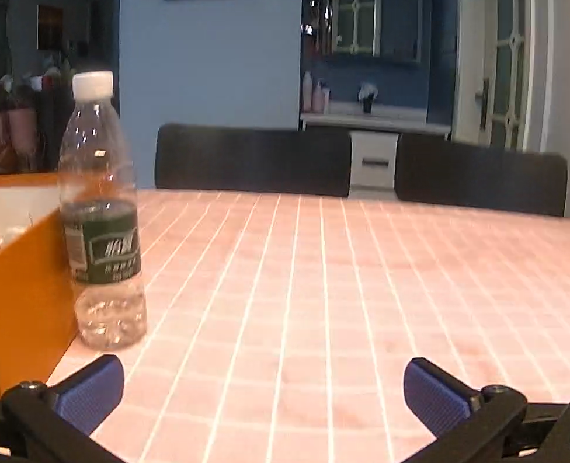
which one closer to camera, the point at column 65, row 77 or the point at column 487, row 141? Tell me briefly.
It's the point at column 487, row 141.

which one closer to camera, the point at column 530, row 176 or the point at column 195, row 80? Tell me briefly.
It's the point at column 530, row 176.

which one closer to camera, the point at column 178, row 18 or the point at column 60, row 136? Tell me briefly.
It's the point at column 178, row 18.

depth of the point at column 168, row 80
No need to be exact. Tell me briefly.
Roughly 2.0m from the viewpoint.

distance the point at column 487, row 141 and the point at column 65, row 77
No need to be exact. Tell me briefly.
The distance is about 3.1m.

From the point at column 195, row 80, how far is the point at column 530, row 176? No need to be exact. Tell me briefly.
Around 1.7m, point to point.

